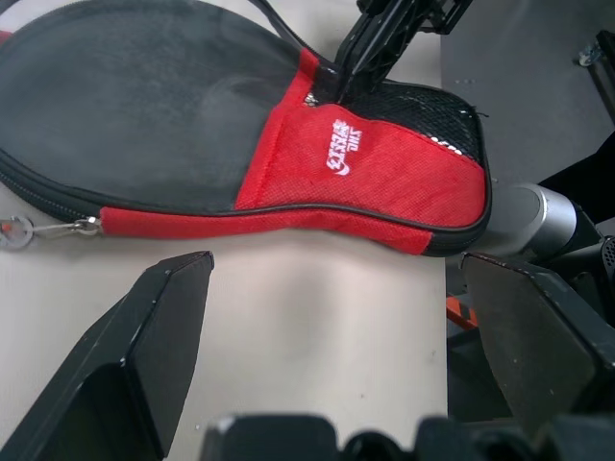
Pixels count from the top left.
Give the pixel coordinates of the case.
x=193, y=107
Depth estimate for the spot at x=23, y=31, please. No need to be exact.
~195 mm.
